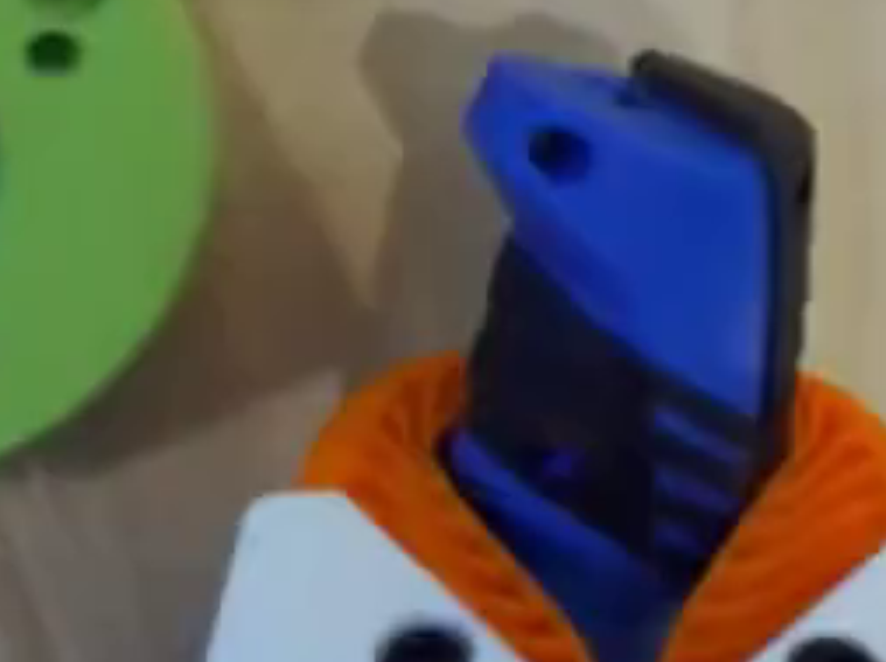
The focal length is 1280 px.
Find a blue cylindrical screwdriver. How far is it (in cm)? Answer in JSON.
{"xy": [639, 369], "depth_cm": 15.4}
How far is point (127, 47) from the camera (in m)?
0.15
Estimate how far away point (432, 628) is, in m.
0.12
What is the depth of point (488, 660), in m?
0.12
